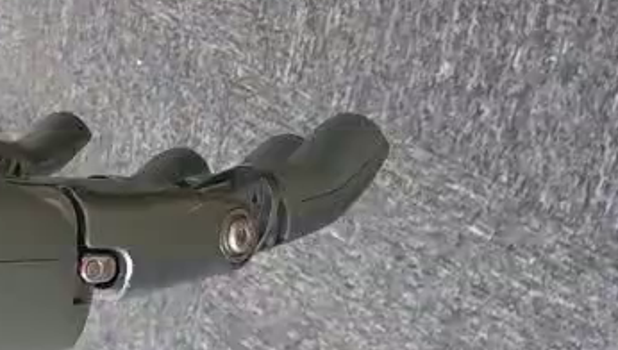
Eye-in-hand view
The camera sees the surface at (461, 125) at a depth of 0.701 meters.
The camera sees the surface at (409, 261) at a depth of 0.776 meters.
The camera sees the surface at (499, 336) at a depth of 0.736 meters.
The camera sees the surface at (318, 104) at a depth of 0.794 meters.
The camera sees the surface at (579, 161) at a depth of 0.646 meters.
